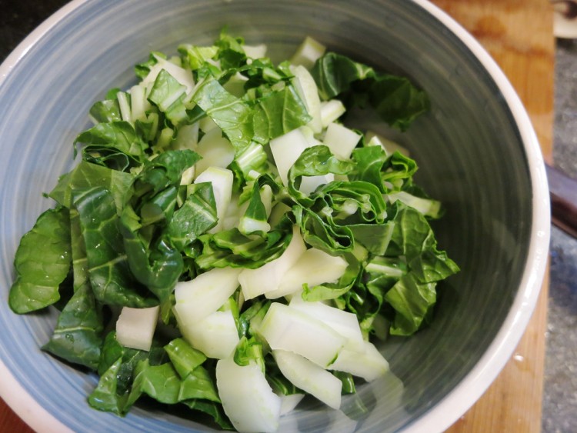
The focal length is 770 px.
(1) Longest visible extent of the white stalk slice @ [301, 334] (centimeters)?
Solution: 3.3 cm.
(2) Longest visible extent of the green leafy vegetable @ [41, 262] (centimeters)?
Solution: 4.6 cm.
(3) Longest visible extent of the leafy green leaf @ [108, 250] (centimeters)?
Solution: 4.9 cm.
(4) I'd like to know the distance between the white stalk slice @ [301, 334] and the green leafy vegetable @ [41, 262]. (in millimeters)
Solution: 113 mm.
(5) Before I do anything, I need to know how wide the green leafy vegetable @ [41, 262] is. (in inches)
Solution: 0.9 in.
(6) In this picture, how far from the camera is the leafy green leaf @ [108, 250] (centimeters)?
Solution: 31.2 cm.
